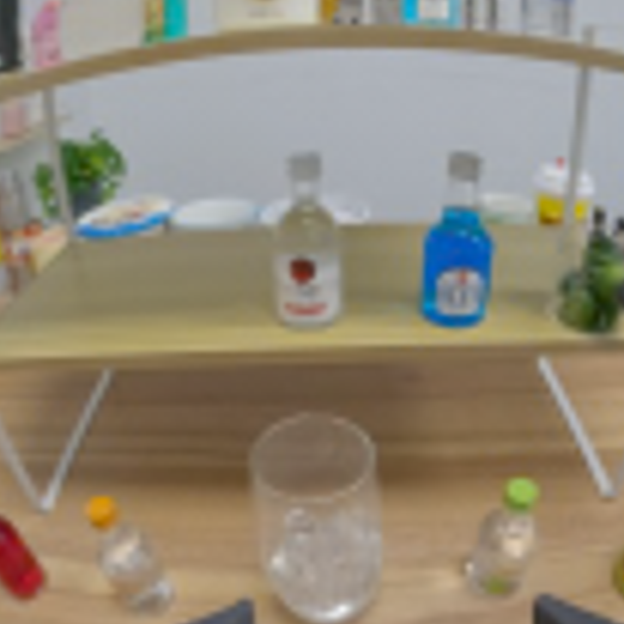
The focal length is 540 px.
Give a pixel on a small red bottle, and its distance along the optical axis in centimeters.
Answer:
(3,548), 28.9 centimeters

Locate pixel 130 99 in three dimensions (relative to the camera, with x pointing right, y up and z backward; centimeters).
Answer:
(-75.0, 85.7, -192.9)

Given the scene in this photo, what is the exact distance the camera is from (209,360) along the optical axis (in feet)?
0.990

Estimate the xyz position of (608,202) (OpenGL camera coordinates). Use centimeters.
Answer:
(129.2, 51.2, -205.1)

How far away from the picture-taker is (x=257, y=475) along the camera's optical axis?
243mm

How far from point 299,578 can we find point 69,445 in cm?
29.7

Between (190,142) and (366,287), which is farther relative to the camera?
(190,142)

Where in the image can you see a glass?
(324,517)

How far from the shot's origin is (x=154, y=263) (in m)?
0.415

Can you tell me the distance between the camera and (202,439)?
1.520 ft

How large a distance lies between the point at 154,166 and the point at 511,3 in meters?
1.560

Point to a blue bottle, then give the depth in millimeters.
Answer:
[457, 263], 283 millimeters

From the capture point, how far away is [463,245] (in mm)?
279

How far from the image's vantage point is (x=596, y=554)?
1.041 ft

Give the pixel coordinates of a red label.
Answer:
(305,251)

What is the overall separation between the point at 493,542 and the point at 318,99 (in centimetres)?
191.5

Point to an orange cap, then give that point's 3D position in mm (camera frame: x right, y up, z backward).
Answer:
(99, 511), at (-124, -110, -269)

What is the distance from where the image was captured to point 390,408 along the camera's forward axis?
0.487 m

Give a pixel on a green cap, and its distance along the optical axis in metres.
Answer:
(524, 493), 0.255 metres

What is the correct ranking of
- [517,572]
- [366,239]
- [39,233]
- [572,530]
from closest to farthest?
[517,572] → [572,530] → [366,239] → [39,233]

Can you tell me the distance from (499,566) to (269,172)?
1.959 m

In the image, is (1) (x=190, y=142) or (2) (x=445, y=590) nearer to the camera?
(2) (x=445, y=590)

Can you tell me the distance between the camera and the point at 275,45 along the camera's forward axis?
218 mm
